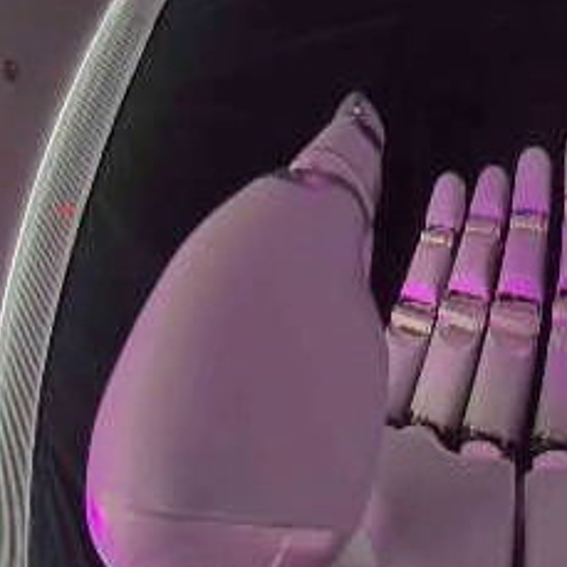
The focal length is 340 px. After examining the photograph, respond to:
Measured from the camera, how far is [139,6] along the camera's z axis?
143.6cm

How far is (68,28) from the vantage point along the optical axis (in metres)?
1.29

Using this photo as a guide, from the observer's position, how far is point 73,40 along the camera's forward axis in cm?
132.0

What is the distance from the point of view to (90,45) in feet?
4.51

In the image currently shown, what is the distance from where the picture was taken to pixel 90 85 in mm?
1375

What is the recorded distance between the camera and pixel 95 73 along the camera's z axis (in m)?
1.38
